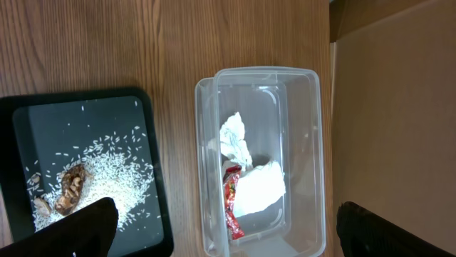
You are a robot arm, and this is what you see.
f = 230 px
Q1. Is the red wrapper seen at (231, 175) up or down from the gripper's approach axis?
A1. Shift down.

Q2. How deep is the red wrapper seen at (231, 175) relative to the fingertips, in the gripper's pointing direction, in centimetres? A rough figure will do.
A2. 23 cm from the fingertips.

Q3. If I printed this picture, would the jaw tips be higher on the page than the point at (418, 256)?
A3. Yes.

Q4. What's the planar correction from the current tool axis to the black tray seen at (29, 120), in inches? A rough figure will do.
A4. It's 11 in left and 2 in down in the gripper's frame.

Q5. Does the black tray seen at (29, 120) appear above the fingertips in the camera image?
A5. Yes.

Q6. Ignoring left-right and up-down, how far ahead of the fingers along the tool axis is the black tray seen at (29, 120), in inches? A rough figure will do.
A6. 8 in ahead.

